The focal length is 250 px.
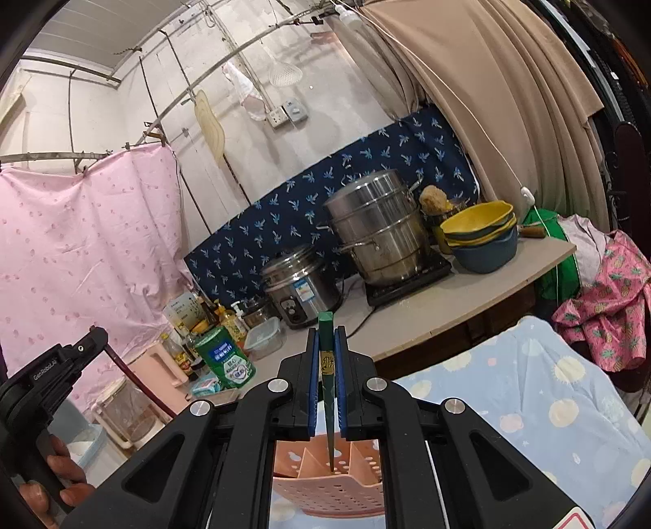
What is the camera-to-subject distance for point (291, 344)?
2.760 ft

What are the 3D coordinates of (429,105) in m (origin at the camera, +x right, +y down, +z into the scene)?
(0.445, -0.735, 0.858)

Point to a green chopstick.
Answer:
(326, 366)

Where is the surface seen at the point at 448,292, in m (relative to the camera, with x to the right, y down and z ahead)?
(0.332, 0.052, 0.631)

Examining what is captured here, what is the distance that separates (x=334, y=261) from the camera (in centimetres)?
113.7

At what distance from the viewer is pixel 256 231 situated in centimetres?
111.3

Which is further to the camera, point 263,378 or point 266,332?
point 266,332

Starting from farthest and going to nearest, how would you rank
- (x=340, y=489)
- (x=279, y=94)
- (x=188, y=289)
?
(x=188, y=289) → (x=279, y=94) → (x=340, y=489)

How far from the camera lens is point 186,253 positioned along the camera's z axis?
123.5 cm

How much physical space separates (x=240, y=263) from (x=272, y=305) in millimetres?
272

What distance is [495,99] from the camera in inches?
25.78

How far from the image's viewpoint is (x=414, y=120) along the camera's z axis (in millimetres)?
880

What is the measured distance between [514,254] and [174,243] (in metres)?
1.427

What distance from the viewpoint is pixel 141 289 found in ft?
2.933

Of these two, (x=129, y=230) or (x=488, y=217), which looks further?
(x=129, y=230)

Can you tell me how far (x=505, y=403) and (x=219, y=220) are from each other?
1.356 m

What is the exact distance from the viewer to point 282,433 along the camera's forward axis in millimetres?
65

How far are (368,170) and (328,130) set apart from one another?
0.981ft
